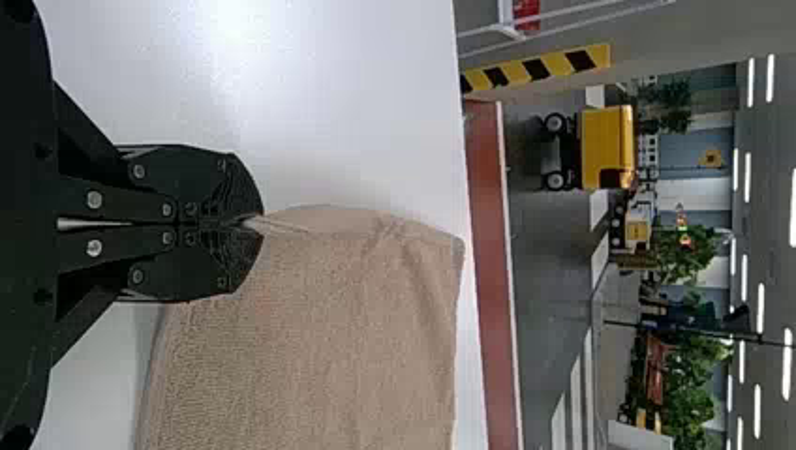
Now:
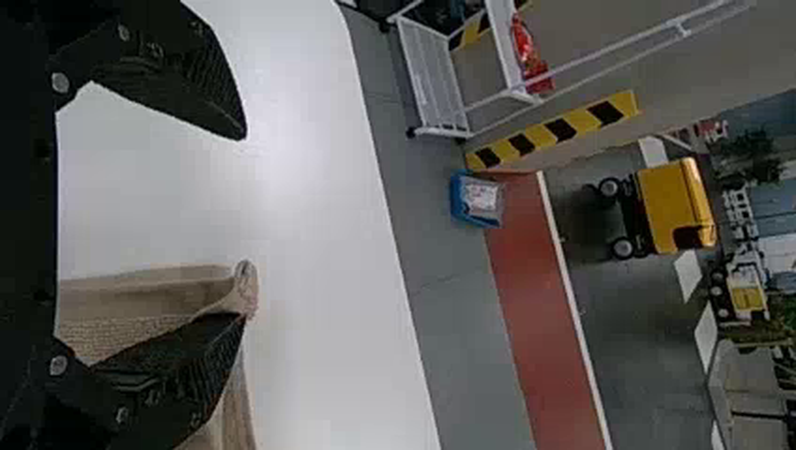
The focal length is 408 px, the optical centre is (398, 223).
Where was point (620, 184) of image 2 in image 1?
[564, 121]
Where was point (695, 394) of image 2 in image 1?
[581, 306]
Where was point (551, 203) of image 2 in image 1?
[504, 133]
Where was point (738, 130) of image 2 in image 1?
[667, 78]
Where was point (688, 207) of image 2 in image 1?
[617, 151]
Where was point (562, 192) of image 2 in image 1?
[514, 122]
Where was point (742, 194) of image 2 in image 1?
[654, 139]
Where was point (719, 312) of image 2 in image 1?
[613, 240]
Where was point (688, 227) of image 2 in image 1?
[613, 169]
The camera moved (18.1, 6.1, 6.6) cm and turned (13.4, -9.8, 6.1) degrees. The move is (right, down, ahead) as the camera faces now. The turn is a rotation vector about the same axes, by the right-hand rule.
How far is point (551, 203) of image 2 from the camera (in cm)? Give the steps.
Match in image 1: (504, 133)
Lens distortion: small
With the camera's turn undone = (504, 133) rotated by (-13.4, 9.8, -6.1) degrees = (573, 213)
Parallax in x = 573 − 551 = 22 px
Pixels from centre = 573 − 398 = 175 px
Depth = (focal length × move right − pixels from centre × move ahead) / parallax = (408 × 18.1 − 175 × 6.6) / 22 = (7384.8 − 1155) / 22 = 6229.8 / 22 = 283.2 cm
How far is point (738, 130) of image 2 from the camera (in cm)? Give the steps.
Match in image 1: (667, 78)
Lens distortion: small
With the camera's turn undone = (667, 78) rotated by (-13.4, 9.8, -6.1) degrees = (744, 134)
Parallax in x = 744 − 738 = 6 px, too small to triangulate
Depth ≈ 1101.5 cm
